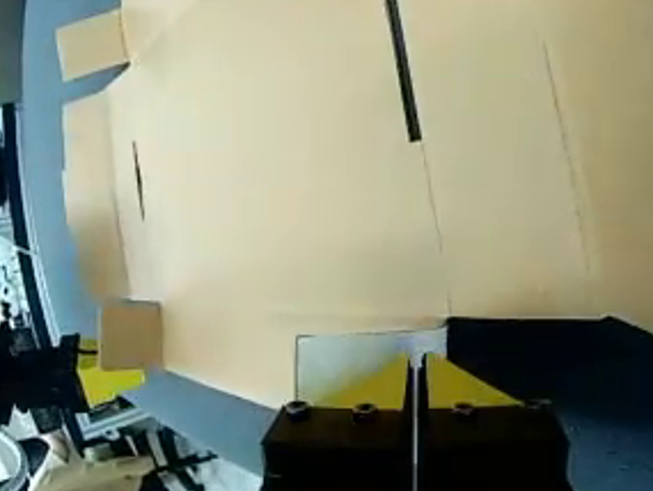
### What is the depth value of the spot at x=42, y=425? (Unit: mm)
1192 millimeters

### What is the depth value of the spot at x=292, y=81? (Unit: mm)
152 millimeters

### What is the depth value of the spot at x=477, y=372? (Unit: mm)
122 millimeters

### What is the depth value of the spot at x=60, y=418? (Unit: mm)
1208 millimeters

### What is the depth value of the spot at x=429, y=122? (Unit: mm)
116 millimeters

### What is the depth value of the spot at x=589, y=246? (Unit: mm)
91 millimeters

